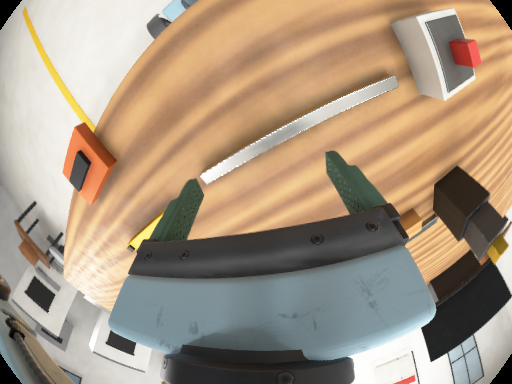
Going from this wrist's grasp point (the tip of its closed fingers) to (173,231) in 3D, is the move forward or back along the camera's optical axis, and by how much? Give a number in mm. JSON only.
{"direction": "back", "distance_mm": 45}

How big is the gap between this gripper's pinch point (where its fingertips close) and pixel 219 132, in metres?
0.082

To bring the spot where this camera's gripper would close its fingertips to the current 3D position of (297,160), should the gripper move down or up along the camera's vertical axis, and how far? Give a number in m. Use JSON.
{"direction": "up", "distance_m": 0.023}

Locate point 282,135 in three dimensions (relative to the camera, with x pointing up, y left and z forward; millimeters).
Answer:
(58, -27, 179)

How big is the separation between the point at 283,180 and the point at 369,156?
122 millimetres

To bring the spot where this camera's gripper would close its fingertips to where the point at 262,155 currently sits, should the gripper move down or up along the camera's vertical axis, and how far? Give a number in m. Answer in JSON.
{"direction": "up", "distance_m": 0.028}

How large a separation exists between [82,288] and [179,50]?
1.482 m

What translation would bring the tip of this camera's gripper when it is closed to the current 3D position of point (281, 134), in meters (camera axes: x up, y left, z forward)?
(0.044, -0.022, 0.027)

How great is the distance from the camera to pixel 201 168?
8.74 inches

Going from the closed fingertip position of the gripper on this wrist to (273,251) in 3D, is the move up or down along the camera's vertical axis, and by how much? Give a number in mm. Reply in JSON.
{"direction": "down", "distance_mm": 34}

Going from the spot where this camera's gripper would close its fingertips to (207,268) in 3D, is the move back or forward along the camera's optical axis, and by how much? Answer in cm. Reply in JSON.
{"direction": "back", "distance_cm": 9.4}

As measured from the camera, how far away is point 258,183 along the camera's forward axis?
0.765ft

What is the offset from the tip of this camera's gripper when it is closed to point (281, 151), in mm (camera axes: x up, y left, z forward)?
(33, -26, 56)

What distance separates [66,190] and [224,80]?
2.454 metres

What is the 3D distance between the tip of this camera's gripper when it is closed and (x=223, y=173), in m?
0.068

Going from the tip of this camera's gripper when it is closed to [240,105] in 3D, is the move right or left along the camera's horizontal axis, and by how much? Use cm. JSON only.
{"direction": "left", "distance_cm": 2.0}

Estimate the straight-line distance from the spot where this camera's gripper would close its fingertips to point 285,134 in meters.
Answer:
0.058

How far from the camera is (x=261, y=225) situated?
27.5 centimetres

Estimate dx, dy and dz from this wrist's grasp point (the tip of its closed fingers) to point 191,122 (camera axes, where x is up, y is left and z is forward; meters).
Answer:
(0.064, 0.077, 0.037)

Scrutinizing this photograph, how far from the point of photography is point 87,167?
0.598 feet
